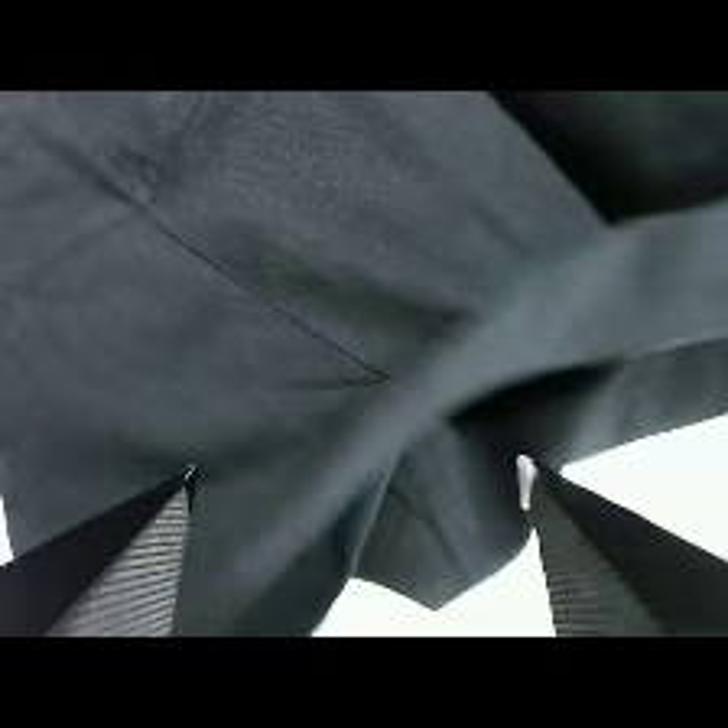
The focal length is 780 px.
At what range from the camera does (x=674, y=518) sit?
427 mm

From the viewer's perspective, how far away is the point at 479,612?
399 millimetres

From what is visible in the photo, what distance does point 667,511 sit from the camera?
1.392 feet

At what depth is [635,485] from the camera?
0.412 m

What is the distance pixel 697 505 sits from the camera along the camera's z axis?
1.399ft

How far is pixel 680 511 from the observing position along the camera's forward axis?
0.426 meters

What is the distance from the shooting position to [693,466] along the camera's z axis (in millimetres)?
419
